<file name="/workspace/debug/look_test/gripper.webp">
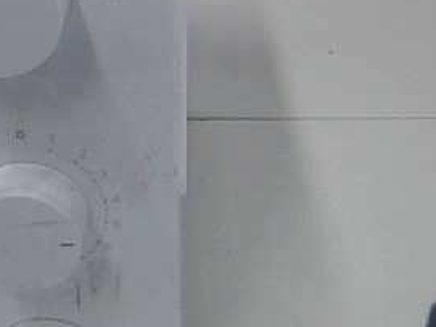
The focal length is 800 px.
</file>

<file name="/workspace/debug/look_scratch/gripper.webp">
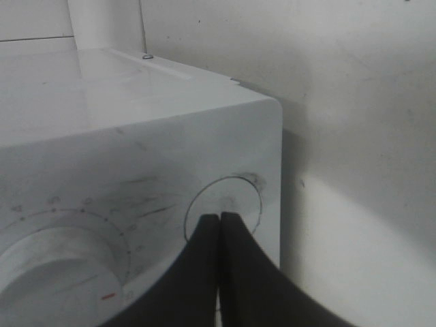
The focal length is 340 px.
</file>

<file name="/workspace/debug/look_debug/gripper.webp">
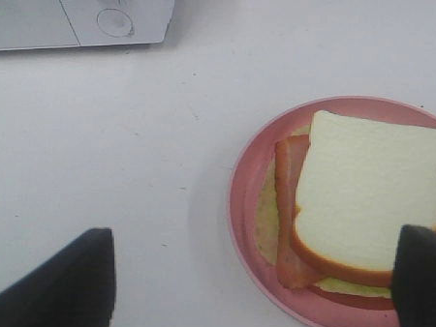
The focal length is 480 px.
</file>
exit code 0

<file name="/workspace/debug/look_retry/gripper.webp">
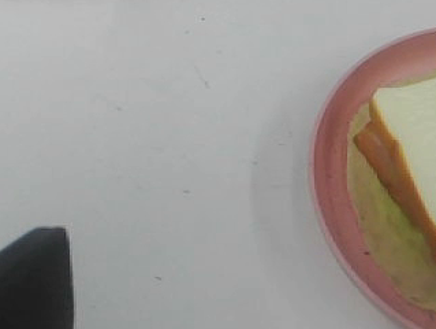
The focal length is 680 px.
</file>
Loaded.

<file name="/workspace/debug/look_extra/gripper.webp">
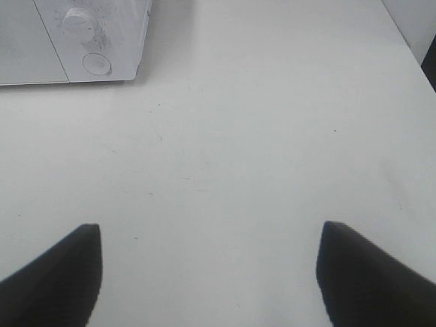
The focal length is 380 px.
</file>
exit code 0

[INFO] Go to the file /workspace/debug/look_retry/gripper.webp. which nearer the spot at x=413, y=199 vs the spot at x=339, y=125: the spot at x=413, y=199
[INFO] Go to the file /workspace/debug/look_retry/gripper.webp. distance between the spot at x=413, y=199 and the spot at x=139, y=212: 16 centimeters
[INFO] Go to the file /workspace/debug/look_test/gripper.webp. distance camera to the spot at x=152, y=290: 28 centimeters
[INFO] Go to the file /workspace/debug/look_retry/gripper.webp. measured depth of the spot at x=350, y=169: 39 centimeters
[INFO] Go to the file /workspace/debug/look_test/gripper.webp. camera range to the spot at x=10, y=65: 21 centimeters
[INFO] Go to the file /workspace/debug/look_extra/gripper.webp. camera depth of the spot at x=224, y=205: 41 centimeters
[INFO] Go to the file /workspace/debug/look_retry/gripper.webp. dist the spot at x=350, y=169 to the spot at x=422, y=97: 6 centimeters
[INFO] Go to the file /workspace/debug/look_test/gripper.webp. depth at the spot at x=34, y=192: 23 centimeters
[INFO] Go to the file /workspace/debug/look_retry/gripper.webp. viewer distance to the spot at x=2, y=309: 10 centimeters
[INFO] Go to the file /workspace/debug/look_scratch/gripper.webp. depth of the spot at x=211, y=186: 13 centimeters
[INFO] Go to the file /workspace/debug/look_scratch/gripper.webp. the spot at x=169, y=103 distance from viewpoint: 14 centimeters
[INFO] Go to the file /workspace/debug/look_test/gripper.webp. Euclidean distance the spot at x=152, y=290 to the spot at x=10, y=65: 10 centimeters
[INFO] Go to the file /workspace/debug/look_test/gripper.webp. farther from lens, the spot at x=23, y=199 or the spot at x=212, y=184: the spot at x=212, y=184
